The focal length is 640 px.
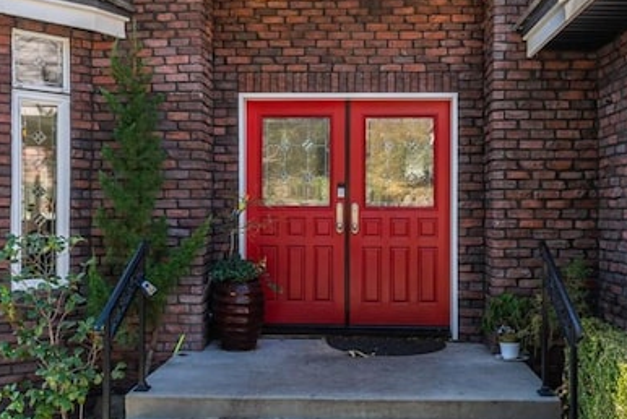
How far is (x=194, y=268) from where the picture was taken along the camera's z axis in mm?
5215

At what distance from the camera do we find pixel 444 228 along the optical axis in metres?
5.69

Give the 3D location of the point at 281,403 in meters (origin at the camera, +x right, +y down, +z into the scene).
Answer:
(-0.20, 1.23, 4.06)

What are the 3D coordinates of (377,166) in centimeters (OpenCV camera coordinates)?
(59, -39, 578)

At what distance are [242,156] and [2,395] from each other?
2657 millimetres

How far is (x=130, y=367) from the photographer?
527cm

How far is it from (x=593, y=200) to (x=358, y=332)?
2.31 m

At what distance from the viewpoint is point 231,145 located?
5708 mm

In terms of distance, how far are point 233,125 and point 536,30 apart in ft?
8.73

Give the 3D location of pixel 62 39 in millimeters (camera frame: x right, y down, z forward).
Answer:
(-1961, -1330, 5033)

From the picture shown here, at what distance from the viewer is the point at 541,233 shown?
5.10 metres

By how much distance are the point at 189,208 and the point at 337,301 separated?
1.58m

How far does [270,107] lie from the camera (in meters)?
5.80

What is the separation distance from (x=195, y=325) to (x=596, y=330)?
305cm

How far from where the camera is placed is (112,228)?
16.3ft

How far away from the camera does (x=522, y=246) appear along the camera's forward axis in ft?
16.7

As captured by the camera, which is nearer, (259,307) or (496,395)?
(496,395)

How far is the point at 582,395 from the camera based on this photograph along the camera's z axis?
3.53 meters

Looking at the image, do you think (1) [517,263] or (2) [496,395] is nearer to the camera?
(2) [496,395]

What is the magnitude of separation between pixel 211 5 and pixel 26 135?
1919mm
